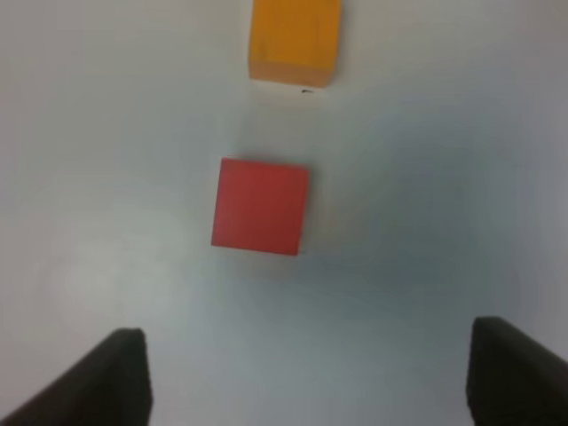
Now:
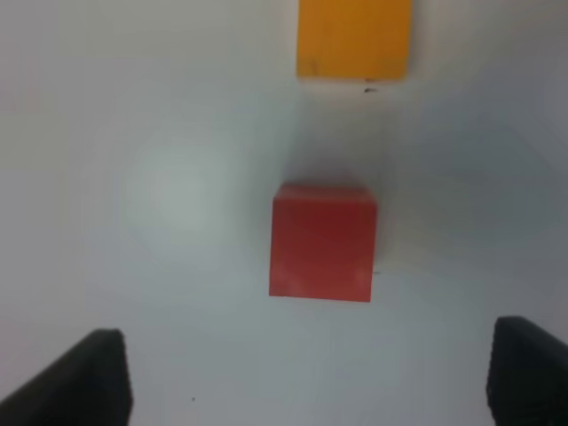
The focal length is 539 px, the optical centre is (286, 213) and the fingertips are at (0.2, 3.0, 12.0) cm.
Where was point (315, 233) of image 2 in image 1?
[255, 192]
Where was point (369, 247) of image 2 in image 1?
[300, 207]
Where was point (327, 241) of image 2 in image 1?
[264, 199]
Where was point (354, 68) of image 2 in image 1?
[295, 59]
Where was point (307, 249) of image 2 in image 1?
[247, 205]
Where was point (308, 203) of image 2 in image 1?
[250, 164]
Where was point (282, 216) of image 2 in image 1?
[228, 173]
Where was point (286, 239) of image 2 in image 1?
[229, 194]
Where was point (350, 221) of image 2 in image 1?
[285, 183]
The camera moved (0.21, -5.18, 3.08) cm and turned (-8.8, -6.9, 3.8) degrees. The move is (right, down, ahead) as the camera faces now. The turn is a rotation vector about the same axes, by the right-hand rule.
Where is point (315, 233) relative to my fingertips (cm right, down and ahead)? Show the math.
Match in image 1: (255, 192)
Lens distortion: small
Corrected for the turn = (255, 192) rotated by (8.8, 6.9, -3.8) degrees = (316, 108)
Parallax in y = 108 - 233 = -125 px
Pixels from centre = 108 - 213 = -105 px
Depth = (focal length · move down - pixels from centre · move ahead) / parallax = (539 · (-5.18) - (-105) · 3.08) / (-125) = (-2792.02 - (-323.4)) / (-125) = -2468.62 / (-125) = 19.7 cm
Right of the camera = (x - centre x) · depth / focal length = (315 - 286) · 19.7 / 539 = 1.1 cm
Down from the camera = (y - centre y) · depth / focal length = (233 - 213) · 19.7 / 539 = 0.7 cm
From the fingertips = (right, down, depth) - fingertips = (1.1, 0.7, 19.7) - (0.2, 3.0, 12.0) = (0.9, -2.3, 7.7) cm
Would the fingertips close on that exact spot? no
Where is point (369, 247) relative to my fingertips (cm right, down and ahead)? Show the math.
Match in image 1: (300, 207)
Lens distortion: small
Corrected for the turn = (300, 207) rotated by (8.8, 6.9, -3.8) degrees = (363, 120)
Parallax in y = 120 - 247 = -127 px
Pixels from centre = 120 - 213 = -93 px
Depth = (focal length · move down - pixels from centre · move ahead) / parallax = (539 · (-5.18) - (-93) · 3.08) / (-127) = (-2792.02 - (-286.44)) / (-127) = -2505.58 / (-127) = 19.7 cm
Right of the camera = (x - centre x) · depth / focal length = (369 - 286) · 19.7 / 539 = 3.0 cm
Down from the camera = (y - centre y) · depth / focal length = (247 - 213) · 19.7 / 539 = 1.2 cm
From the fingertips = (right, down, depth) - fingertips = (3.0, 1.2, 19.7) - (0.2, 3.0, 12.0) = (2.8, -1.8, 7.7) cm
Would the fingertips close on that exact spot? no
